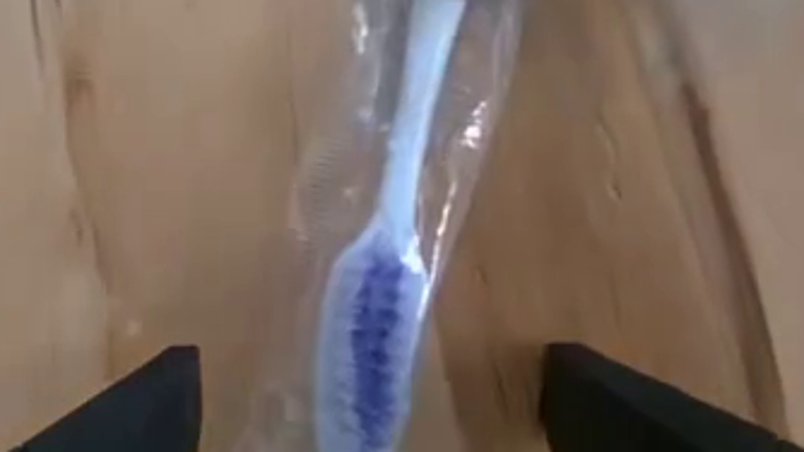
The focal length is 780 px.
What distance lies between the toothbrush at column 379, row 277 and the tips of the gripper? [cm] About 1.4 cm.
